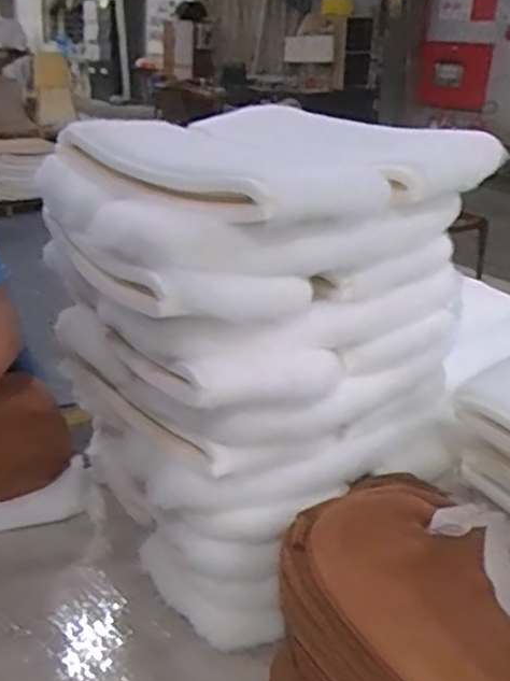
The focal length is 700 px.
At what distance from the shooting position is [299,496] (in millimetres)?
922

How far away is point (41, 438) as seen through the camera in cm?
116.0

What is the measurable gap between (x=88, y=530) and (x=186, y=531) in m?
0.275

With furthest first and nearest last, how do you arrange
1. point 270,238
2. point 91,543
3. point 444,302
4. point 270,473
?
point 91,543
point 444,302
point 270,473
point 270,238

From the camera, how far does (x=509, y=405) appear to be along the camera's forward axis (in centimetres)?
89.5

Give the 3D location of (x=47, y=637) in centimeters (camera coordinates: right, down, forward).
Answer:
(-27.7, 39.7, 93.1)

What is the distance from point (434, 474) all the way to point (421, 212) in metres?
0.384

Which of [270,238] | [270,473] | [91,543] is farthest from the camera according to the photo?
[91,543]

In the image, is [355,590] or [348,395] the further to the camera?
[348,395]

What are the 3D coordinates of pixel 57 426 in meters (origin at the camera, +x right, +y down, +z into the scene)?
(-0.332, 0.145, 1.166)

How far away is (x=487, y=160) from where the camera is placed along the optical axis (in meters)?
0.910

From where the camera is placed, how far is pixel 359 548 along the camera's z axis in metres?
0.813

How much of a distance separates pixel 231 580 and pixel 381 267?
43.9 centimetres

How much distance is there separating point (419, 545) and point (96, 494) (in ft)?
2.033

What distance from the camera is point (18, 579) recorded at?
1018mm

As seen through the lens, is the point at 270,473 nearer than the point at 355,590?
No

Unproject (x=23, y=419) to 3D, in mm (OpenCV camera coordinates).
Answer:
(-377, 127, 1122)

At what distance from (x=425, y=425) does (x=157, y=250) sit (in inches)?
19.96

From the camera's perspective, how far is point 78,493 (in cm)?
114.2

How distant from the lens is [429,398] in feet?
3.379

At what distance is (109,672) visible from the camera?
2.927 feet

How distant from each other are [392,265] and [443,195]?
0.347ft
